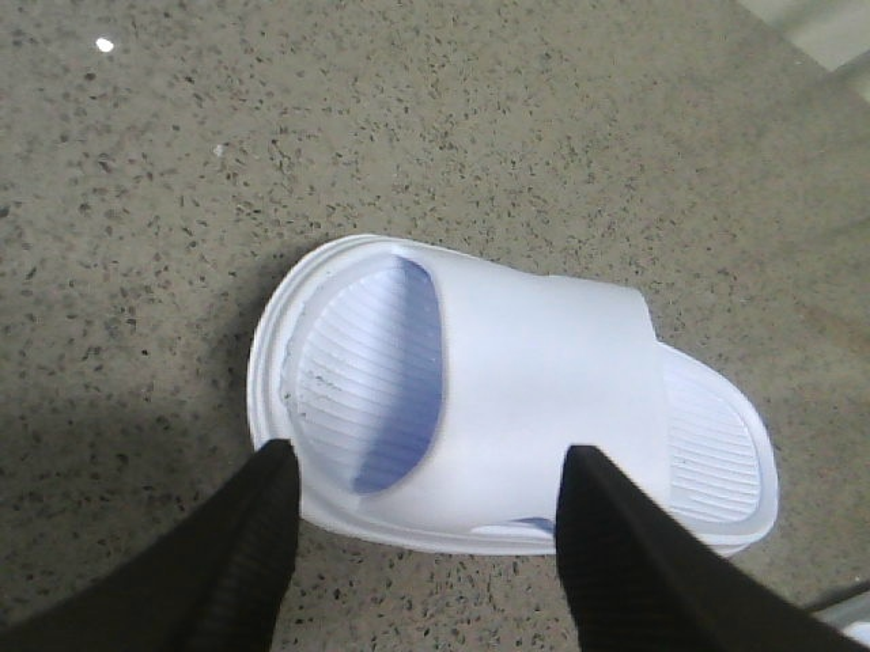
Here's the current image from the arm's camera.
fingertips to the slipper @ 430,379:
7.6 cm
